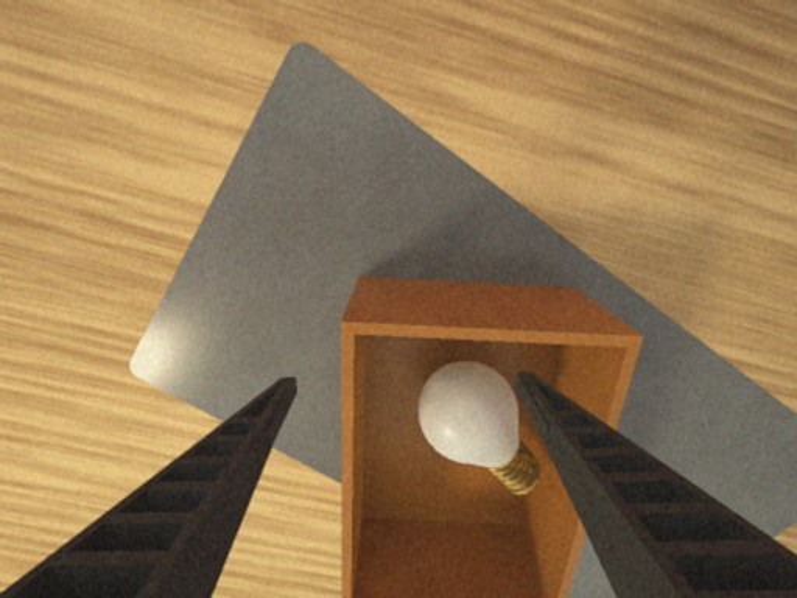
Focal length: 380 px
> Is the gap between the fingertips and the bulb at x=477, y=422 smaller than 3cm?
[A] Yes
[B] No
[B] No
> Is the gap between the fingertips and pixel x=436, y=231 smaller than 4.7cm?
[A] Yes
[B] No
[B] No
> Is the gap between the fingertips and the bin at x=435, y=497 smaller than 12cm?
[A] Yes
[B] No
[B] No
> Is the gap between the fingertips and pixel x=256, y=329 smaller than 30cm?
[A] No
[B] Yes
[B] Yes
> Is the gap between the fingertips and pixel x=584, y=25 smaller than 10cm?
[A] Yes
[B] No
[B] No
